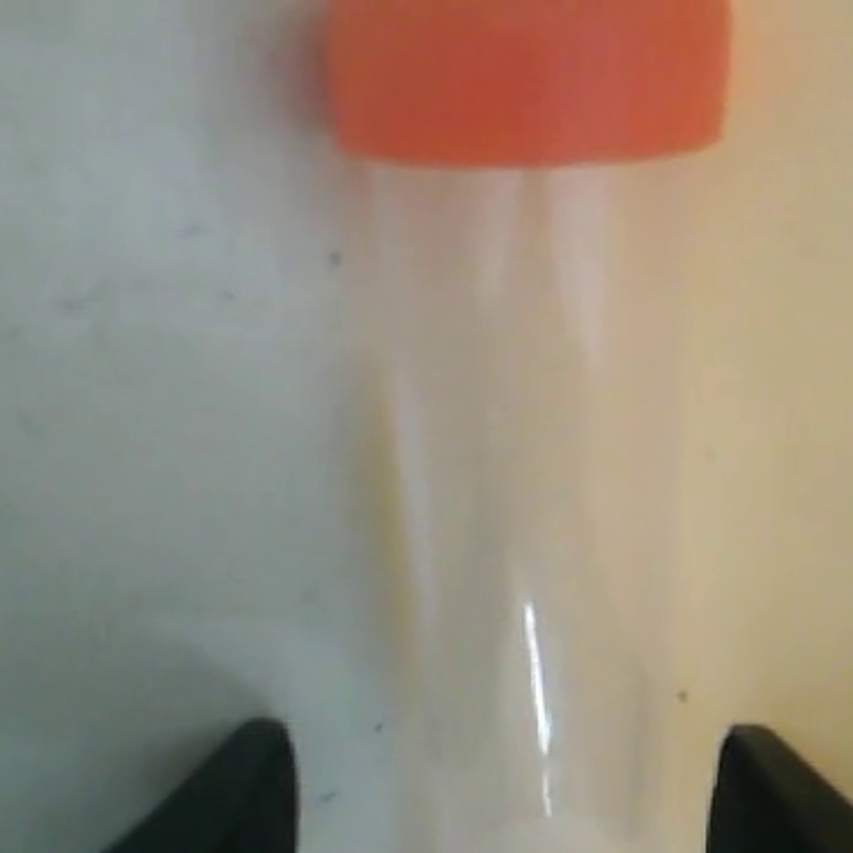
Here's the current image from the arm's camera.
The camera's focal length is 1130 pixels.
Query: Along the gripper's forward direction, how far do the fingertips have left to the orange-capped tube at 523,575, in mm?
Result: Still 10 mm.
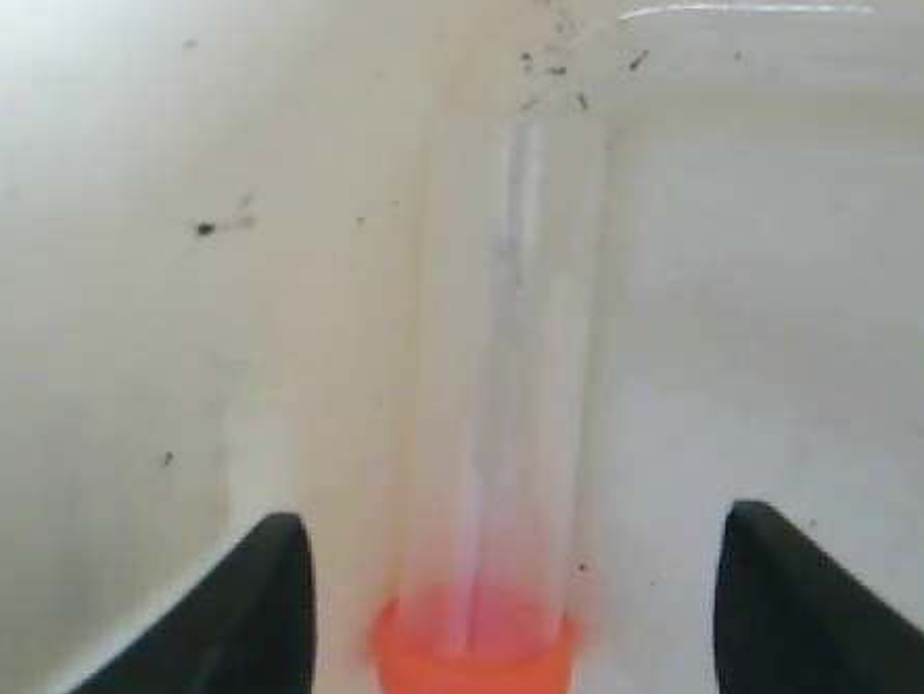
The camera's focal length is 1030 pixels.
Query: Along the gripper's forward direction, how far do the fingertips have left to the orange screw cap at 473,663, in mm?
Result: Still 41 mm.
